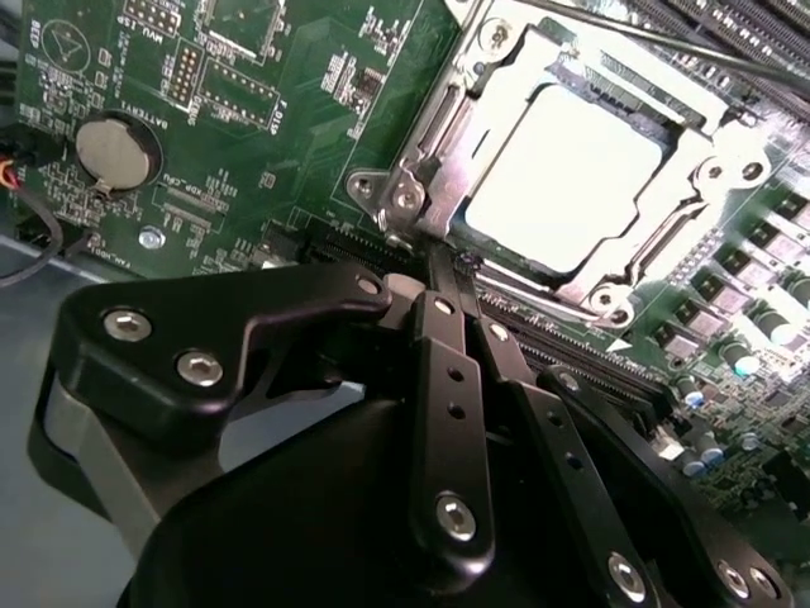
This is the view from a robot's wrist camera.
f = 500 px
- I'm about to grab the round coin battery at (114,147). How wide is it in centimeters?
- 2.3 cm
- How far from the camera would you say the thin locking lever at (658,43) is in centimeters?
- 12.1 cm
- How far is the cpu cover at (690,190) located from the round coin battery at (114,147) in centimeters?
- 16.1 cm
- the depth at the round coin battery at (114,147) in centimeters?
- 13.7 cm
